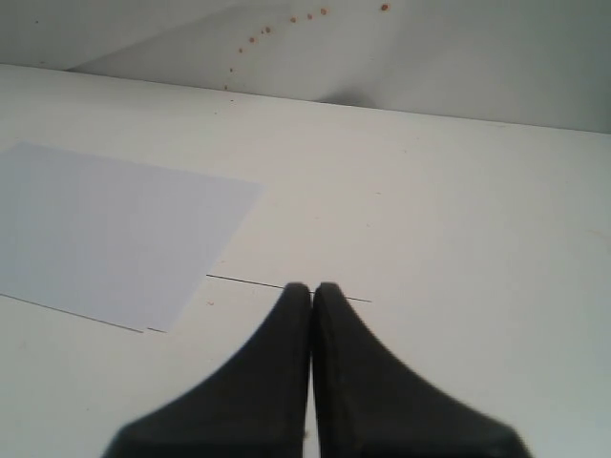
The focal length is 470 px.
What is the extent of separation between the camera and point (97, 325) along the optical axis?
34.2 centimetres

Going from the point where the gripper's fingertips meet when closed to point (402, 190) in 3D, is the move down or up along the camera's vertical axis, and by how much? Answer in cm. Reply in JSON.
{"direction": "up", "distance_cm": 5.5}

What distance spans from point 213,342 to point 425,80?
47.2 centimetres

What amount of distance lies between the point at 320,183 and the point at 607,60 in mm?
395

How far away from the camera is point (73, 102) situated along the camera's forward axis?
651 mm

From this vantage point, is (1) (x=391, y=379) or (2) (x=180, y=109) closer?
(1) (x=391, y=379)

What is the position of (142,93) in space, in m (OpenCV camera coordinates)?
(-0.236, -0.169, 0.690)

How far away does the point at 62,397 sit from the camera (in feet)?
0.969

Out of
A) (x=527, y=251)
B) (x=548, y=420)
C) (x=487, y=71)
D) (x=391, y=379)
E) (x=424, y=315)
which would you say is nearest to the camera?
(x=391, y=379)

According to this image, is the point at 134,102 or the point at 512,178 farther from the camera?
the point at 134,102

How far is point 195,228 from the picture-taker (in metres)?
0.439

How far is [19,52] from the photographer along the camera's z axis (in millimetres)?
700

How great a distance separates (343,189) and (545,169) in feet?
0.839

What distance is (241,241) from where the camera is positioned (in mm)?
426

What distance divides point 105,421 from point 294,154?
0.360 metres

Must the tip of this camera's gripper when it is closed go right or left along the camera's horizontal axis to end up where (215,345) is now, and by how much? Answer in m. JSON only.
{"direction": "left", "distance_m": 0.064}

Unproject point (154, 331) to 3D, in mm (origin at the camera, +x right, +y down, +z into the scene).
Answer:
(-108, 88, 340)

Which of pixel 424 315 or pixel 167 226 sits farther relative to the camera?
pixel 167 226

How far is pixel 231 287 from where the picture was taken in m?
0.379

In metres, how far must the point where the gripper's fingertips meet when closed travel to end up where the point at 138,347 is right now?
0.246

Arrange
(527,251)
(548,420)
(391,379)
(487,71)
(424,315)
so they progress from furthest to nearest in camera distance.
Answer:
(487,71), (527,251), (424,315), (548,420), (391,379)

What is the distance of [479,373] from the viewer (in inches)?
12.74

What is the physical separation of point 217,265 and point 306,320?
1.026 ft

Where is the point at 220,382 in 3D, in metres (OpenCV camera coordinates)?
(-0.013, 0.026, 0.072)

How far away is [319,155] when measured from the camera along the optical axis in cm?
56.9

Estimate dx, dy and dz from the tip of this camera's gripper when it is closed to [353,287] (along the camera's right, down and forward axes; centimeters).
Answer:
(3.9, 3.0, 26.4)

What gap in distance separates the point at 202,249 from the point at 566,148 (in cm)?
48.9
